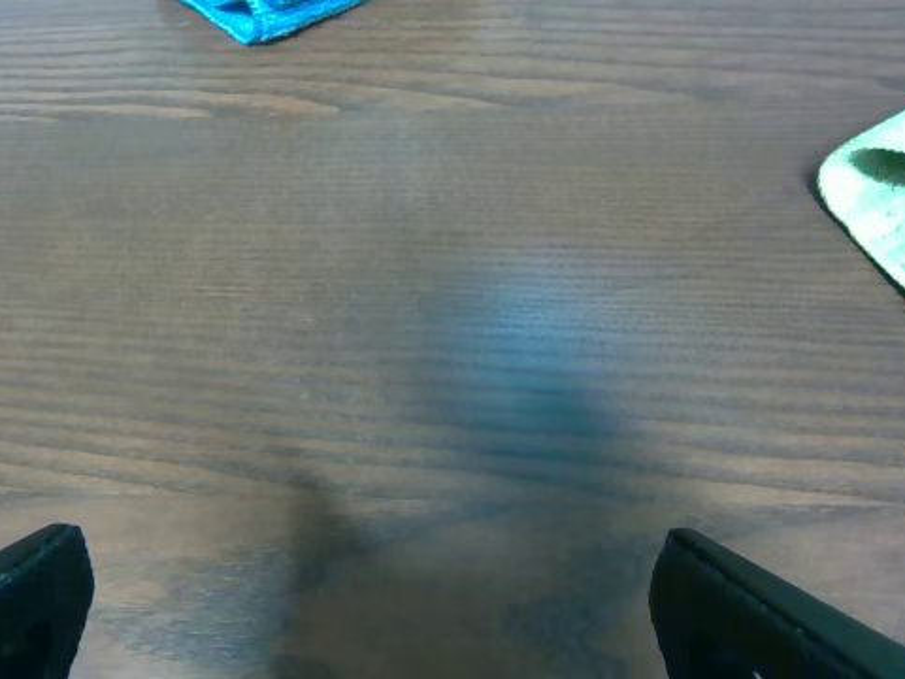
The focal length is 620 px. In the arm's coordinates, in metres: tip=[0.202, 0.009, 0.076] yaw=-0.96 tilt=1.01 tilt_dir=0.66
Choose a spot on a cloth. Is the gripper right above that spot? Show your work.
Cloth: pixel (890, 178)
Spot straight below the gripper: (381, 628)
Offset right in the image ≈ 0.187 m
Offset up in the image ≈ 0.147 m
Image right, in the arm's axes = (cos(yaw), sin(yaw)) = (cos(-0.96), sin(-0.96)) = (0.574, -0.819)
Image up, in the arm's axes = (-sin(yaw), cos(yaw)) = (0.819, 0.574)
Move = offset right × image right + offset up × image up = 0.187 × (0.574, -0.819) + 0.147 × (0.819, 0.574) = (0.228, -0.069) m
Target = tip + move = (0.202, 0.009) + (0.228, -0.069) = (0.430, -0.060) m
Distance to move = √(0.228² + (-0.069)²) = 0.238 m
Lined up (within 0.02 m)? 0.238 ≥ 0.02, so no
